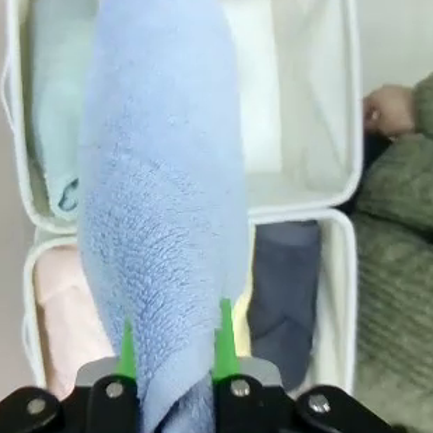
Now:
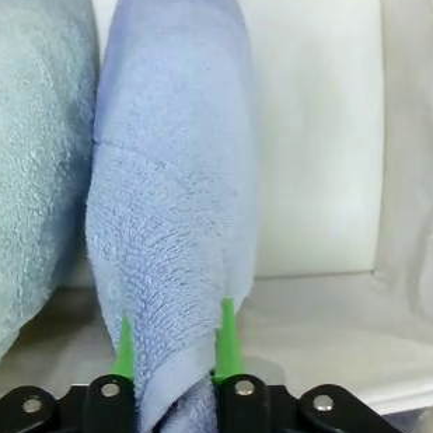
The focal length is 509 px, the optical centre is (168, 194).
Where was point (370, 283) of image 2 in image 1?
[280, 179]
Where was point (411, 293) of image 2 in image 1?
[303, 176]
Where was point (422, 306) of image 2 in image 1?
[310, 181]
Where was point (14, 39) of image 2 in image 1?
[80, 36]
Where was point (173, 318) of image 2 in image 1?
moved
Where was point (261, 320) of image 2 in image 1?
hidden
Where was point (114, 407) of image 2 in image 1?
on the gripper
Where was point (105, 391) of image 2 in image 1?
on the gripper
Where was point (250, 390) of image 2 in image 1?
on the gripper
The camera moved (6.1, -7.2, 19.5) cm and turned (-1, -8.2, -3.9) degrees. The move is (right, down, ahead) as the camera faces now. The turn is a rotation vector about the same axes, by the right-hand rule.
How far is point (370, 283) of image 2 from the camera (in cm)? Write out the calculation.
Match in image 1: (280, 179)
Lens distortion: too large to triangulate
Depth by eye ≈ 30.5 cm
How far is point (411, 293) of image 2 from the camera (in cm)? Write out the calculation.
Match in image 1: (303, 176)
Lens distortion: too large to triangulate
Depth by eye ≈ 27.0 cm
